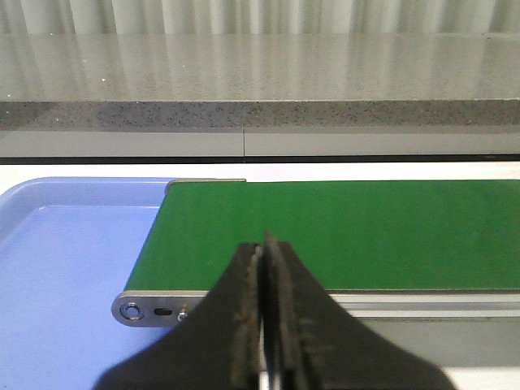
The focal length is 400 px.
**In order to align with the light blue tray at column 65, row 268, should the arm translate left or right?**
Left

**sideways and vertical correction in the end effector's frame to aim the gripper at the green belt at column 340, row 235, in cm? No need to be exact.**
Right by 6 centimeters, then down by 8 centimeters

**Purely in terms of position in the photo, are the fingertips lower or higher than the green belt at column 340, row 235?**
Lower

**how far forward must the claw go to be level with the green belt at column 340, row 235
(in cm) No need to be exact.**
18 centimeters

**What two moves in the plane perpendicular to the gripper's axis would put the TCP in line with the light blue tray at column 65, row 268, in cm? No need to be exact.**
Left by 18 centimeters, then down by 14 centimeters

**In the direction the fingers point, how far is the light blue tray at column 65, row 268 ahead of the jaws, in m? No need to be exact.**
0.23 meters

